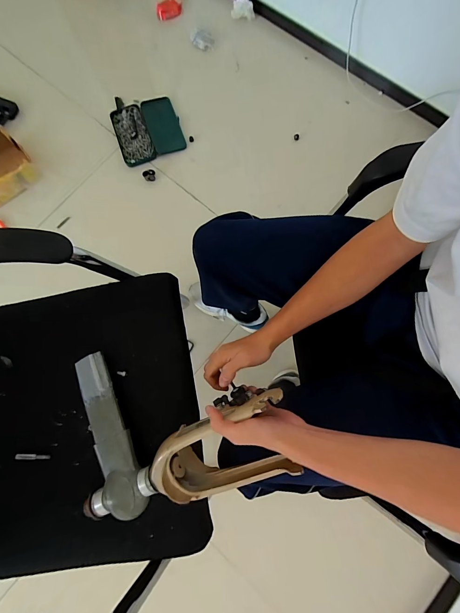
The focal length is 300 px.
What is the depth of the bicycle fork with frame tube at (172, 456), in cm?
44.6
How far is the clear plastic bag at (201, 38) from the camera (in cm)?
119.3
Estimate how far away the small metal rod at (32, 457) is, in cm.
50.5
